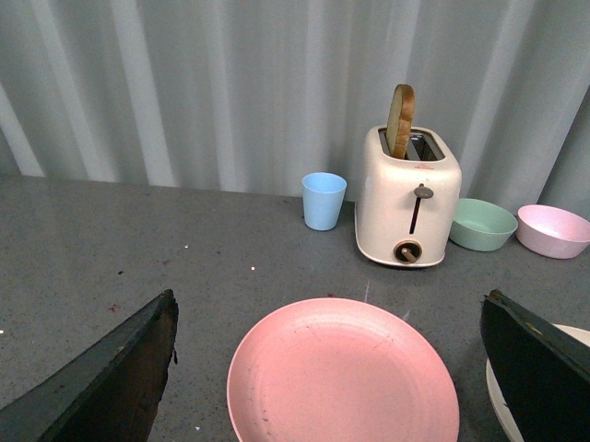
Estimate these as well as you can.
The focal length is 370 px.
the pink plate at x=343, y=373 offset left or right ... Right by 1.8 inches
